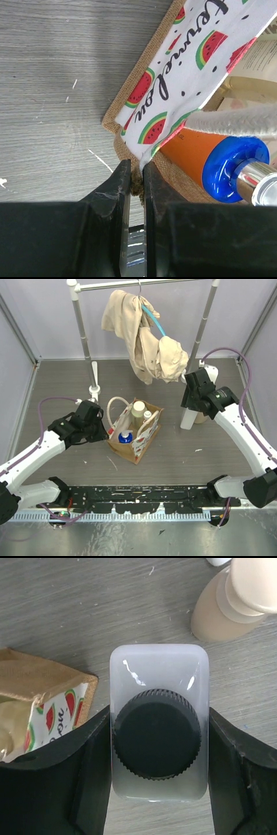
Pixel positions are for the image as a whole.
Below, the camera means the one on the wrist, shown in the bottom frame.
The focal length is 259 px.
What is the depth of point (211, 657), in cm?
35.4
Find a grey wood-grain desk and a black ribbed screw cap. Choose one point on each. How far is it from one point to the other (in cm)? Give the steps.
Grey wood-grain desk: pixel (56, 585), depth ≈ 35.4 cm
Black ribbed screw cap: pixel (157, 735), depth ≈ 10.0 cm
Gap in the image plane ≈ 21.1 cm
Depth gap = 35.4 - 10.0 = 25.4 cm
Distance = √(gap in the image plane² + depth gap²) = √(21.1² + 25.4²) = 33.0 cm
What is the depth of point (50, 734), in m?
0.262
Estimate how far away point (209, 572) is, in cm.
33.9
